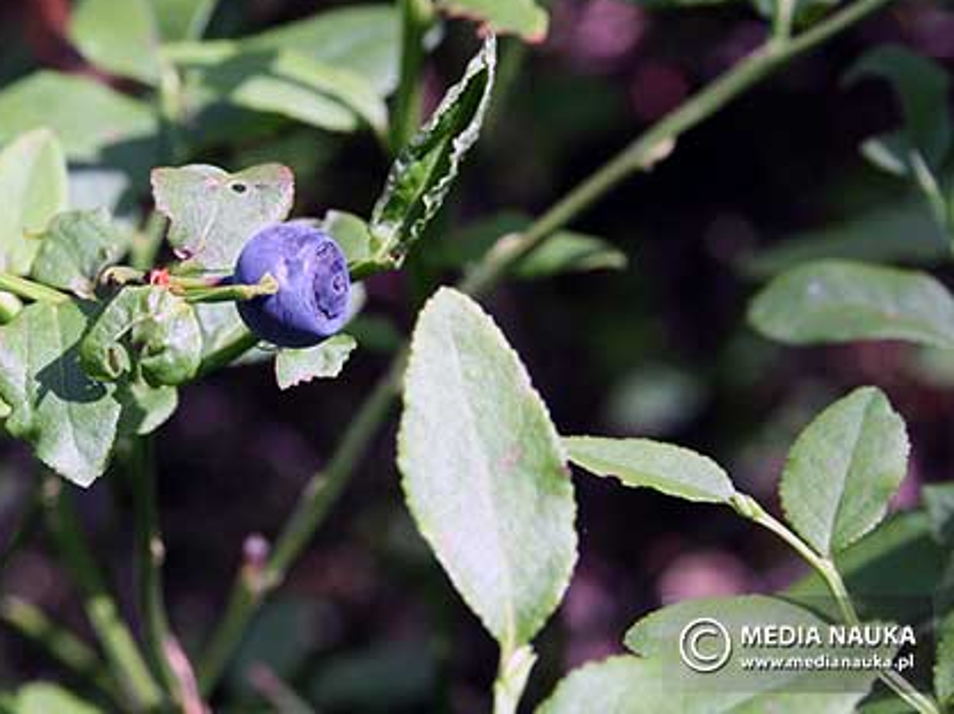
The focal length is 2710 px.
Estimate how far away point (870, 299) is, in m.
0.217
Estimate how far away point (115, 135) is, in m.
0.233
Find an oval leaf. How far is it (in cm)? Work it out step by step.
Location: (484, 468)
Edge pixels: (443, 290), (526, 642)
Size in the image = √((526 - 443)² + (642 - 290)²) = 362 px
Physical size ≈ 2.2 cm
Depth = focal length × physical size / size in the image = 2710 × 2.2 / 362 = 16.5 cm
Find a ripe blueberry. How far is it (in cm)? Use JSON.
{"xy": [297, 284], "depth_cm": 15.8}
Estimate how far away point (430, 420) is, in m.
0.163
